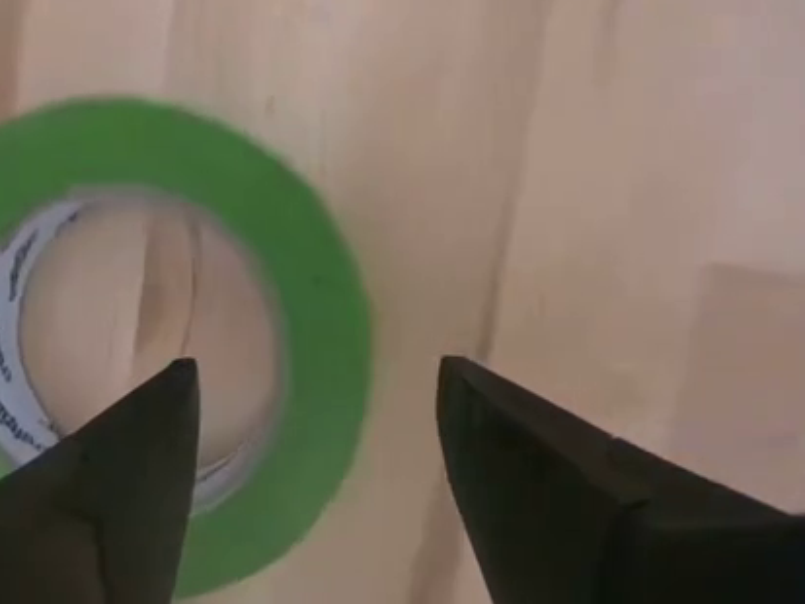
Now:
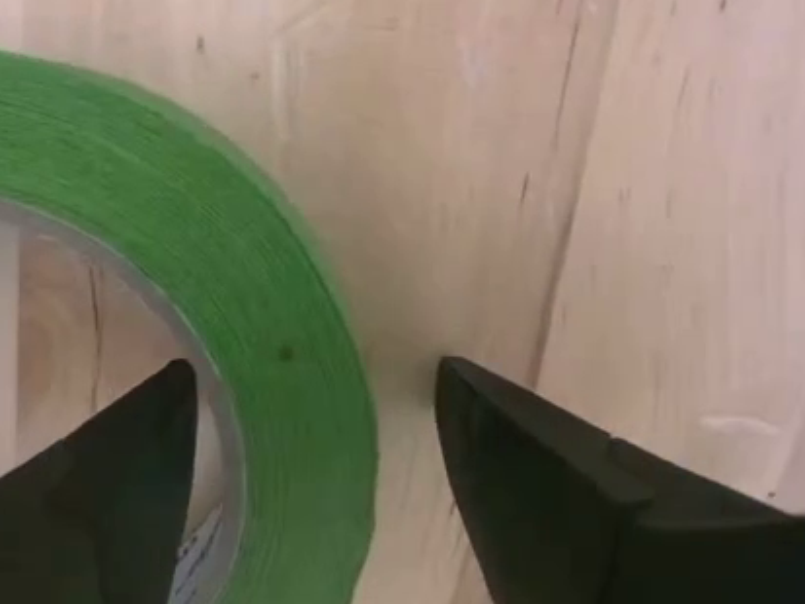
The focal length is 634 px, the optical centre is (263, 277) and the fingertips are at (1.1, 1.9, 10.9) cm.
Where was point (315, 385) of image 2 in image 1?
[334, 301]
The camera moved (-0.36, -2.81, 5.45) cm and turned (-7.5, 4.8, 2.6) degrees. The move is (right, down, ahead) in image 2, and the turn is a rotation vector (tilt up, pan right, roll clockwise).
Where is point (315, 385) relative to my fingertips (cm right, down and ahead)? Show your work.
Same point in image 1: (334, 301)
Lens distortion: small
Corrected for the turn = (334, 301) rotated by (7.5, -4.8, -2.6) degrees = (280, 216)
Disparity in y = 216 - 385 = -169 px
Pixels from centre = 216 - 277 = -61 px
Depth = (focal length · move down - pixels from centre · move ahead) / disparity = (634 · (-2.81) - (-61) · 5.45) / (-169) = (-1781.54 - (-332.45)) / (-169) = -1449.09 / (-169) = 8.6 cm
Right of the camera = (x - centre x) · depth / focal length = (315 - 263) · 8.6 / 634 = 0.7 cm
Down from the camera = (y - centre y) · depth / focal length = (385 - 277) · 8.6 / 634 = 1.5 cm
From the fingertips = (right, down, depth) - fingertips = (0.7, 1.5, 8.6) - (1.1, 1.9, 10.9) = (-0.4, -0.4, -2.3) cm
Between the fingers? maybe
